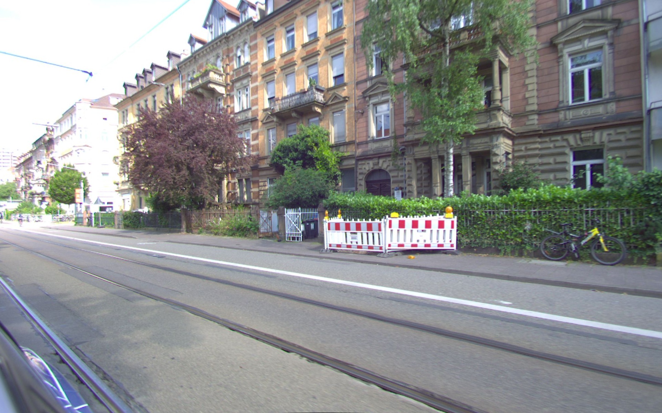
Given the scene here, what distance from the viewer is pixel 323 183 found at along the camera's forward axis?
18808 millimetres

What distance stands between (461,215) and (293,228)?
315 inches

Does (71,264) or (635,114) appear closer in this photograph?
(71,264)

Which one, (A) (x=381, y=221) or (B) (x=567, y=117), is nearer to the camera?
(A) (x=381, y=221)

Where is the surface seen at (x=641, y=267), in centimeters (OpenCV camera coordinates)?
(687, 132, 750)

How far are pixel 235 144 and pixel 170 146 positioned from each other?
3717 mm

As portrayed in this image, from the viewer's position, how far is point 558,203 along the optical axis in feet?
29.2

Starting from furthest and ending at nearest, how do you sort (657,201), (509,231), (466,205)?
(466,205)
(509,231)
(657,201)

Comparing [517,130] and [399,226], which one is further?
[517,130]

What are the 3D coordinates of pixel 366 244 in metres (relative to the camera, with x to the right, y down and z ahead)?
(1.49, 1.42, 12.70)

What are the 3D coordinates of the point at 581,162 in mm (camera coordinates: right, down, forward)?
(10030, -1633, 13480)

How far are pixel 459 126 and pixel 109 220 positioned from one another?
109 feet

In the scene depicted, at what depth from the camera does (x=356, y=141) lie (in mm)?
20312

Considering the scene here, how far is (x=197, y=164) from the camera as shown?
785 inches

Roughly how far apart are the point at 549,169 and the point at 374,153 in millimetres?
8506

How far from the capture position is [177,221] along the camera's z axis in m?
24.7

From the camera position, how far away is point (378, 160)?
19315 millimetres

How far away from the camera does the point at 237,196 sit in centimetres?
2866

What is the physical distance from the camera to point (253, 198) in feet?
88.9

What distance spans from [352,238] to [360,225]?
236 cm

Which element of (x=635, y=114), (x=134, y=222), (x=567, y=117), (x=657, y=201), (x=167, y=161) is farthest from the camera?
(x=134, y=222)

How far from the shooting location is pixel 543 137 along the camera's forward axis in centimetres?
1408

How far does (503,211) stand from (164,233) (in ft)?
68.2
